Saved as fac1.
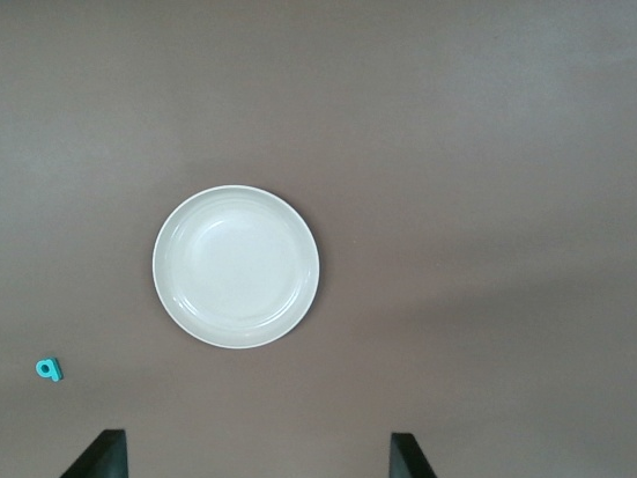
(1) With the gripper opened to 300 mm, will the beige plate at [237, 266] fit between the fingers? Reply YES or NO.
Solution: YES.
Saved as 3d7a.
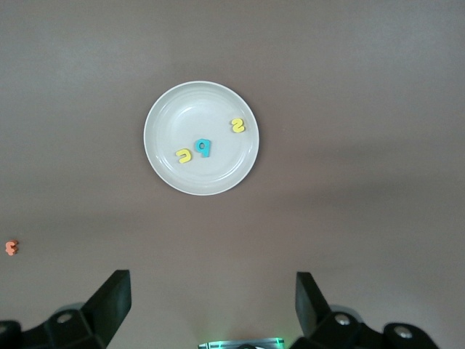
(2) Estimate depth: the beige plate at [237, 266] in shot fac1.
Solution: 554 mm.
